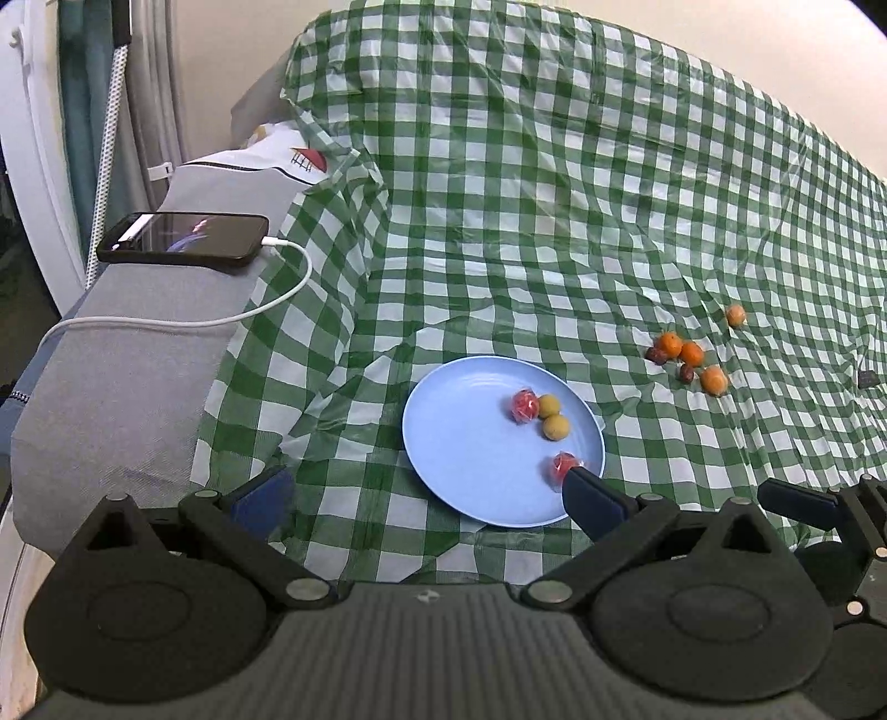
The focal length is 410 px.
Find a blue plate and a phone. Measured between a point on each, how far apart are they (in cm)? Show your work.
Blue plate: at (485, 463), depth ≈ 37.6 cm
Phone: at (220, 241), depth ≈ 30.8 cm
Difference in the image plane ≈ 30.4 cm
Depth difference = 37.6 - 30.8 = 6.8 cm
Distance = √(difference in the image plane² + depth difference²) = √(30.4² + 6.8²) = 31.2 cm
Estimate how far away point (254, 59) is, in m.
0.662
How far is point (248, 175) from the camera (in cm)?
41.2
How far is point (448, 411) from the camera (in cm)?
40.9
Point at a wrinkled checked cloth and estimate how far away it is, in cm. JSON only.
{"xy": [552, 188], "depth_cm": 62.1}
